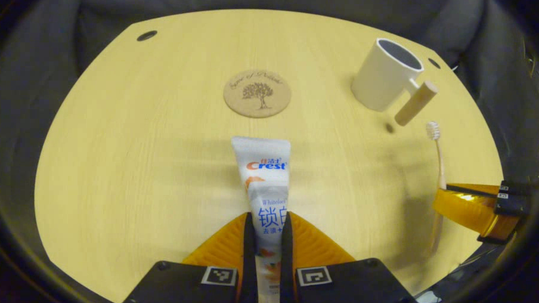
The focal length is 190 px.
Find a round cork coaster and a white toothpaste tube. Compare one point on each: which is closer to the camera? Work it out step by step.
Round cork coaster: pixel (256, 92), depth ≈ 25.8 cm
White toothpaste tube: pixel (261, 152), depth ≈ 13.2 cm
Compare the depths: 13.2 < 25.8
Closer to the camera: white toothpaste tube
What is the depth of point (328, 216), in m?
0.18
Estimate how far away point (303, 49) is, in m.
0.33
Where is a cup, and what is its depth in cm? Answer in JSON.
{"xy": [391, 69], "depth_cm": 19.9}
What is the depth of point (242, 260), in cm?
8.2
